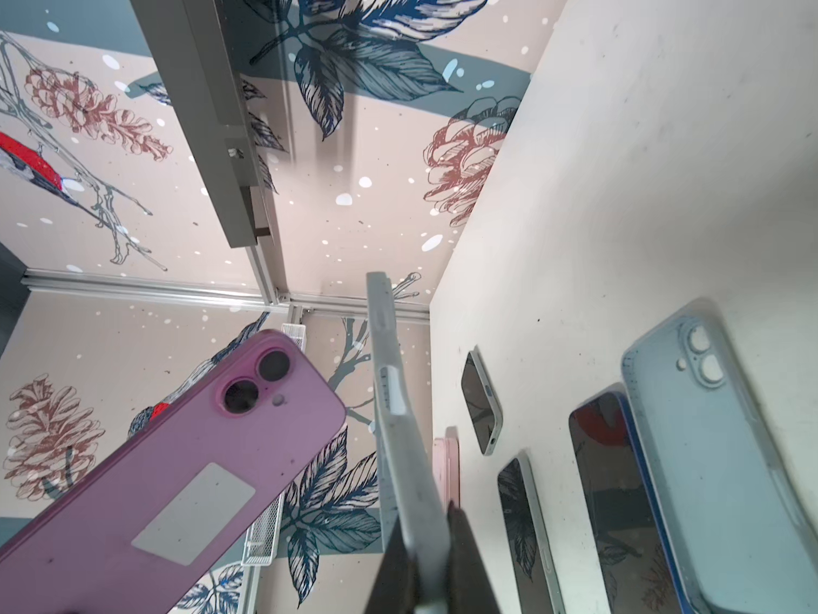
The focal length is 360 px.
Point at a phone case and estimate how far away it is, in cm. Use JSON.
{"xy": [758, 579], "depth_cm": 18.2}
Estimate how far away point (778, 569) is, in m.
0.174
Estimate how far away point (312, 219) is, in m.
0.735
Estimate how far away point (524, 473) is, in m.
0.400
